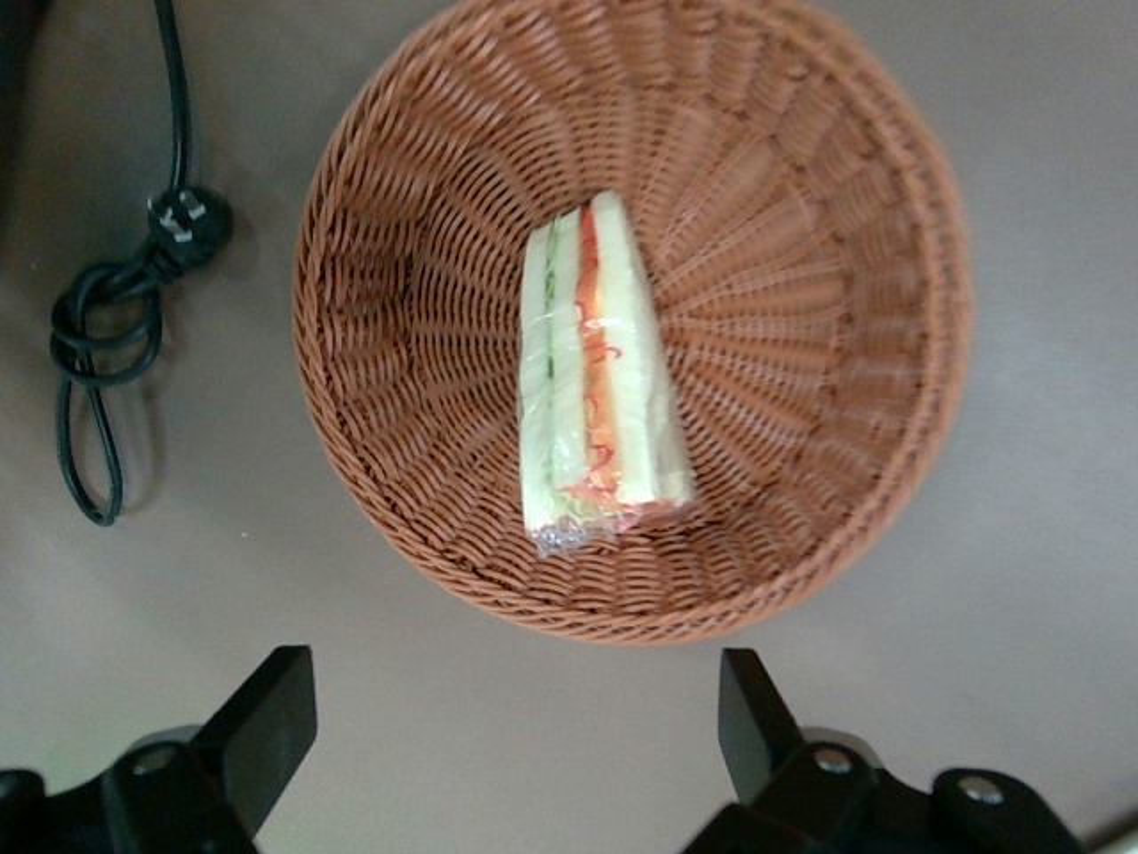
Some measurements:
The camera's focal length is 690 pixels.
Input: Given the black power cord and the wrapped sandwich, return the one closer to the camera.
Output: The wrapped sandwich, I think.
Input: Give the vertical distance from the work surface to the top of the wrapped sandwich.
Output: Its top is 12.5 centimetres up.
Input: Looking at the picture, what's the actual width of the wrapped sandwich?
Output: Probably around 5.8 centimetres.
